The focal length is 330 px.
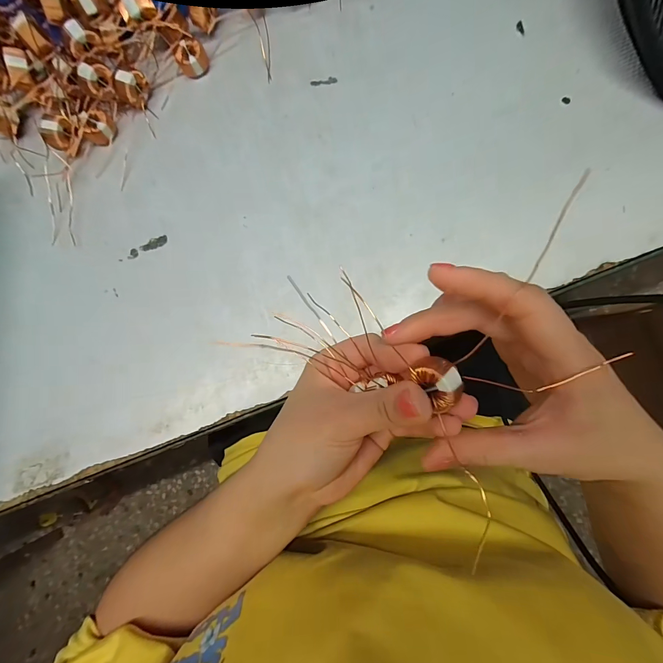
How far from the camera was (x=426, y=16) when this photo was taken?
0.267m

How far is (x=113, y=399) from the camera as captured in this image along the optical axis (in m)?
0.250

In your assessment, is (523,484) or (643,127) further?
(523,484)

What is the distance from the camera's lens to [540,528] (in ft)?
0.903

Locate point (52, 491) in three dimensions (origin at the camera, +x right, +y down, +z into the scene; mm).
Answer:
(-208, 119, 248)

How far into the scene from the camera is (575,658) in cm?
15.5

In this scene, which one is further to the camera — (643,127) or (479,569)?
(643,127)

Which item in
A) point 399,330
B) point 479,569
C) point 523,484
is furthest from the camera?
point 523,484

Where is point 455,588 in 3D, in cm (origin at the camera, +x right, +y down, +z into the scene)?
(7.1, 14.6, 18.8)

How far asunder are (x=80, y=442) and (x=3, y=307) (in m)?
0.124

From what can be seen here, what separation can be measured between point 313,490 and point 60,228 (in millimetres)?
279

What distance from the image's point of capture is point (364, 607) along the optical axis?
0.178m

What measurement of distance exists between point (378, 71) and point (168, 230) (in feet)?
0.692

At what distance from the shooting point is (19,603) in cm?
91.9

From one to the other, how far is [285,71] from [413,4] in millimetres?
117

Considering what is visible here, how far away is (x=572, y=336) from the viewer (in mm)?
139

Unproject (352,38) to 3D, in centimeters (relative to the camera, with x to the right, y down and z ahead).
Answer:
(1.7, -23.9, 27.0)

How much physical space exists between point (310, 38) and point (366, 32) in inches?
1.81

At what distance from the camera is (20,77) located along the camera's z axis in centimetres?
24.3

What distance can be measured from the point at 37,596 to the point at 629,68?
1569mm

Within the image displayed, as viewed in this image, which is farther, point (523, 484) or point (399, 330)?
point (523, 484)

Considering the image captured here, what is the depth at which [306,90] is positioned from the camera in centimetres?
27.0

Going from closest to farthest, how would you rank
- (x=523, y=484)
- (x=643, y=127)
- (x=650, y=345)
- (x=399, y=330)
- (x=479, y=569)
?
(x=399, y=330) < (x=479, y=569) < (x=643, y=127) < (x=523, y=484) < (x=650, y=345)
